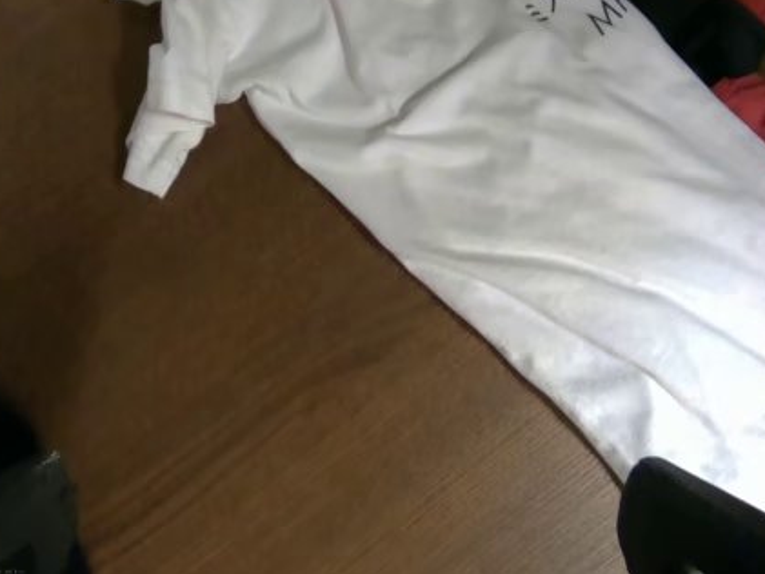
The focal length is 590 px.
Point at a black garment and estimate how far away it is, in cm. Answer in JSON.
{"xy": [716, 35], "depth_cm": 31.5}
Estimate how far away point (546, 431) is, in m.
0.305
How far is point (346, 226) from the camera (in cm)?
32.6
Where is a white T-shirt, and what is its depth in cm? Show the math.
Location: (466, 84)
Endpoints: (452, 308), (632, 7)
Apparent size = sqrt((632 - 452)^2 + (308 - 7)^2) = 351 px
Physical size: about 18.5 cm
Distance = focal length * physical size / apparent size = 590 * 18.5 / 351 = 31.1 cm
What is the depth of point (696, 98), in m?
0.303
